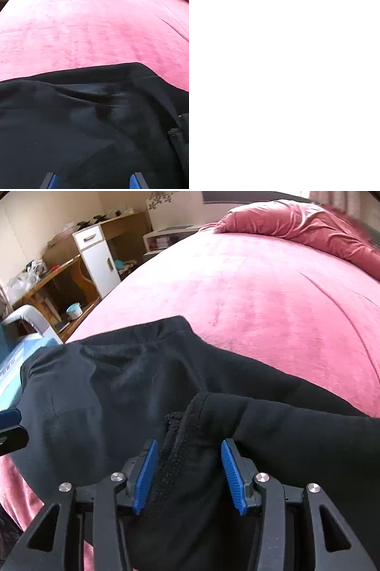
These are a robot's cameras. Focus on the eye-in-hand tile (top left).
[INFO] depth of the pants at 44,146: 17.0 cm
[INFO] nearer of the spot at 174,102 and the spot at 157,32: the spot at 174,102
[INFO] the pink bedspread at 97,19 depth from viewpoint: 39.9 cm
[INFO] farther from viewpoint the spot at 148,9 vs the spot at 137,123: the spot at 148,9
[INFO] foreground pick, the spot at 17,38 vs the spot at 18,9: the spot at 17,38
